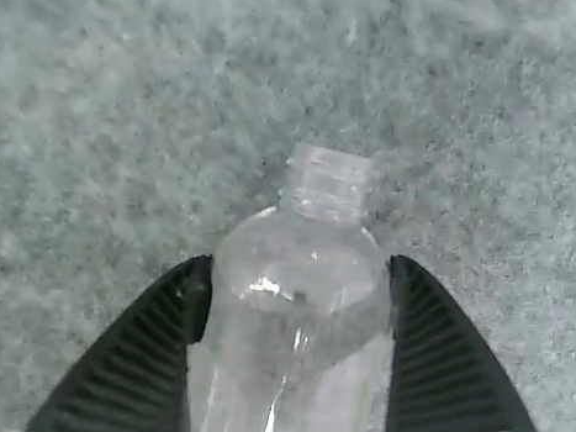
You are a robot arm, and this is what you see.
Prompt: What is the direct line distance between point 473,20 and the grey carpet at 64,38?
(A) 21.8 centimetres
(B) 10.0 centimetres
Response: B

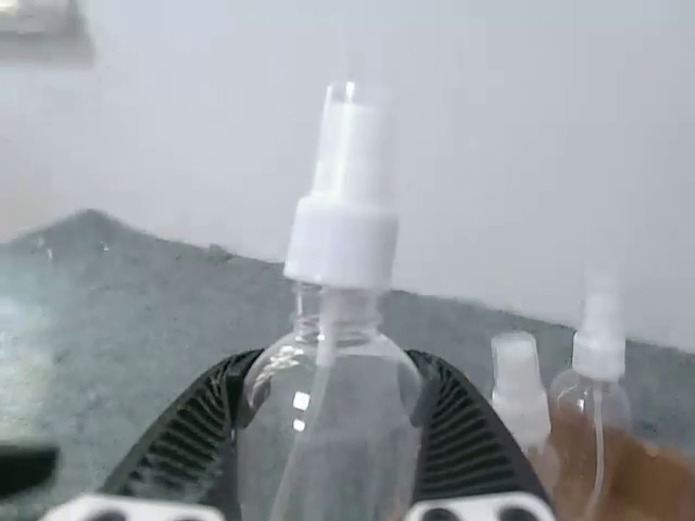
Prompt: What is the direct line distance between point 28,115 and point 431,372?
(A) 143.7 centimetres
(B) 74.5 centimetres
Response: B

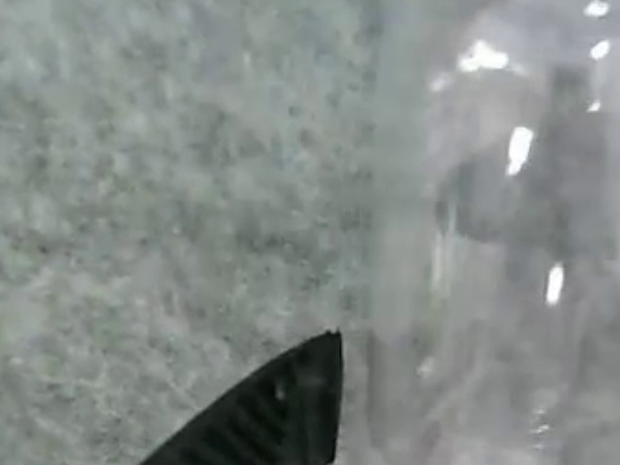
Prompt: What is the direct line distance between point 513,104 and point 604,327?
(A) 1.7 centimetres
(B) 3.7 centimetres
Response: B

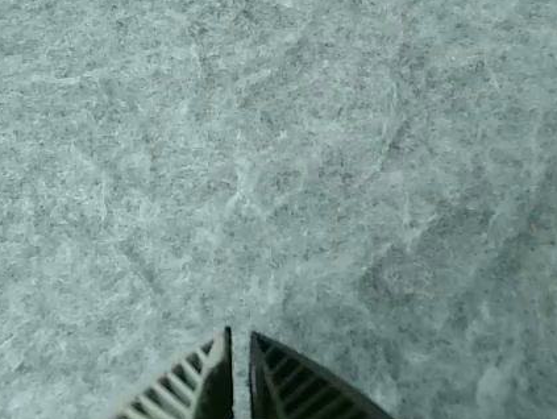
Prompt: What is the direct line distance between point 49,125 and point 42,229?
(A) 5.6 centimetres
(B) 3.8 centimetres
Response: B

